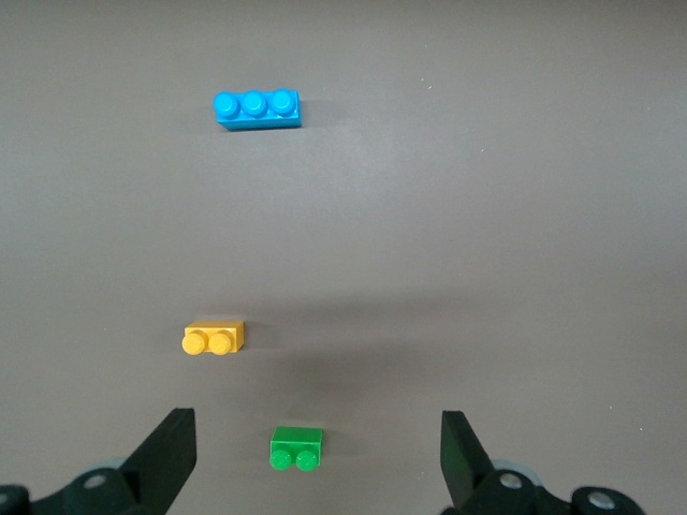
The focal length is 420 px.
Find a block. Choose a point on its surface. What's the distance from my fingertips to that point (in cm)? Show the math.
Where the fingertips would meet: at (320, 419), depth ≈ 16.4 cm
Block: at (251, 109), depth ≈ 46.1 cm
Ahead = object depth − fingertip depth = 46.1 − 16.4 = 29.7 cm
Right of the fingertips ≈ -9.5 cm
Down from the fingertips ≈ -23.1 cm
Total distance = √(ahead² + right² + down²) = √(29.7² + (-9.5)² + (-23.1)²) = 38.8 cm
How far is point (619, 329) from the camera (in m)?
0.545
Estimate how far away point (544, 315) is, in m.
0.542
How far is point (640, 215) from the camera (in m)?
0.529
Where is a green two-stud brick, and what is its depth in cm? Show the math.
Location: (296, 445)
Opposite edges: (270, 447), (319, 450)
Size in the image = √((319 − 270)² + (450 − 447)²) = 49 px
True size ≈ 6.2 cm
Depth = focal length × true size ÷ size in the image = 420 × 6.2 ÷ 49 = 53.1 cm
